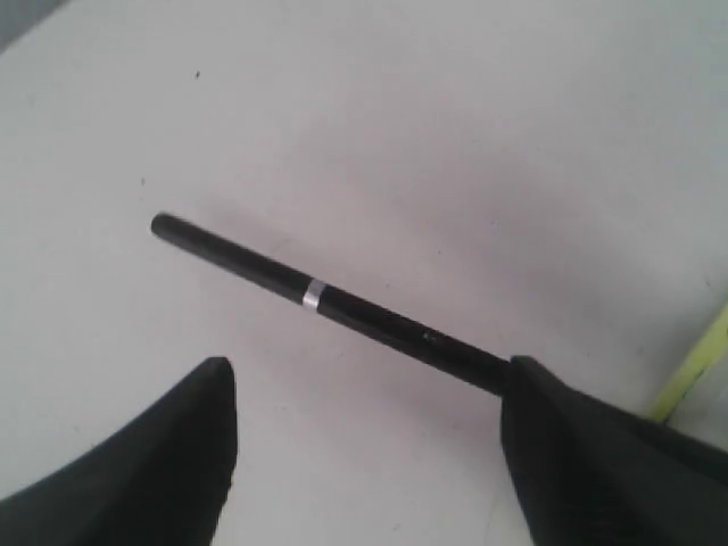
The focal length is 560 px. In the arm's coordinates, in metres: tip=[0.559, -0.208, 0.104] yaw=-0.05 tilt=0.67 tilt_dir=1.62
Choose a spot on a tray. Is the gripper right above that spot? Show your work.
Tray: at (691, 366)
Where the gripper would land: (386, 407)
Error right in the picture ≈ 0.101 m
Error up in the picture ≈ 0.012 m
Picture right, in the arm's axes = (cos(yaw), sin(yaw)) = (cos(-0.05), sin(-0.05)) = (0.999, -0.050)
Picture up, in the arm's axes = (-sin(yaw), cos(yaw)) = (0.050, 0.999)
Move = error right * picture right + error up * picture up = 0.101 * (0.999, -0.050) + 0.012 * (0.050, 0.999) = (0.101, 0.007) m
Target = tip + move = (0.559, -0.208) + (0.101, 0.007) = (0.660, -0.201) m
Distance to move = sqrt(0.101^2 + 0.007^2) = 0.101 m
Lined up (within 0.02 m)? 0.101 >= 0.02, so no
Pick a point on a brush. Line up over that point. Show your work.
Brush: at (365, 315)
Where the gripper would land: (386, 407)
Error right in the picture ≈ -0.004 m
Error up in the picture ≈ 0.026 m
Picture right, in the arm's axes = (cos(yaw), sin(yaw)) = (cos(-0.05), sin(-0.05)) = (0.999, -0.050)
Picture up, in the arm's axes = (-sin(yaw), cos(yaw)) = (0.050, 0.999)
Move = error right * picture right + error up * picture up = -0.004 * (0.999, -0.050) + 0.026 * (0.050, 0.999) = (-0.003, 0.026) m
Target = tip + move = (0.559, -0.208) + (-0.003, 0.026) = (0.556, -0.182) m
Distance to move = sqrt((-0.003)^2 + 0.026^2) = 0.026 m
Lined up before the move (within 0.02 m)? 0.026 >= 0.02, so no
